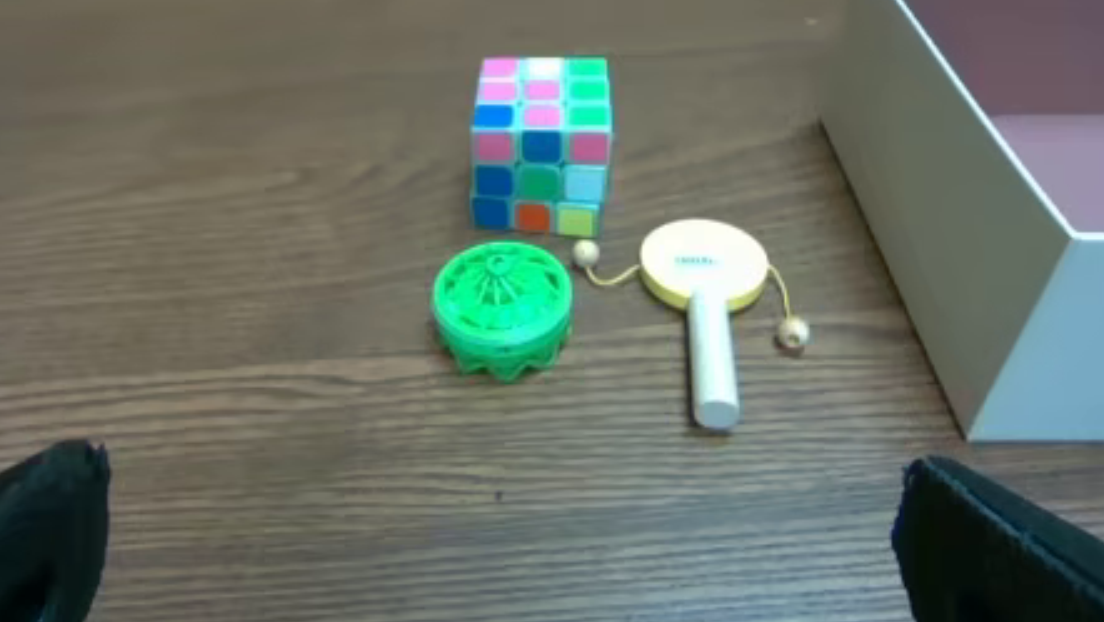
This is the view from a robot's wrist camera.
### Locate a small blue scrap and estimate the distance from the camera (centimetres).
I'd need a view that shows the small blue scrap, and this one doesn't.

### Point to a white handle, then give the depth in centimetres.
x=708, y=308, 30.4 cm

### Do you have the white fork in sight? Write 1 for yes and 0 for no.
0

### Locate the round green ridged disc with one point.
x=503, y=308

